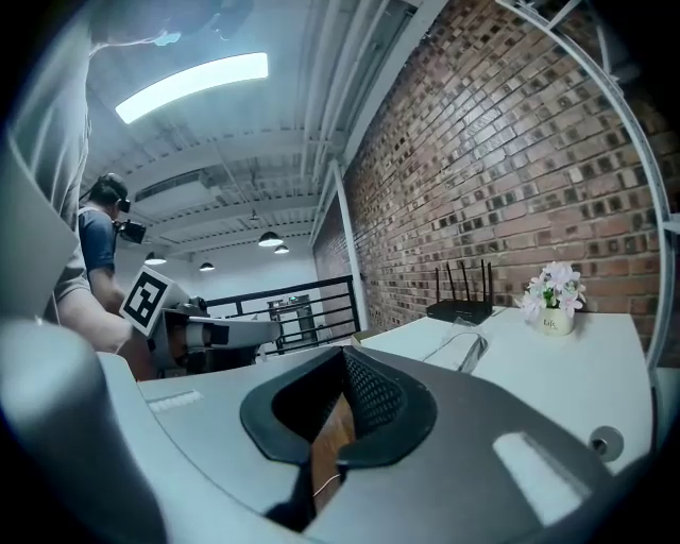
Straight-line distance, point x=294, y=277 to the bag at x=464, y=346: 13.4 feet.
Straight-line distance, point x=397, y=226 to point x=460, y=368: 3.6 feet.
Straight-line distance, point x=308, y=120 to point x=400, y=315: 7.0 feet.
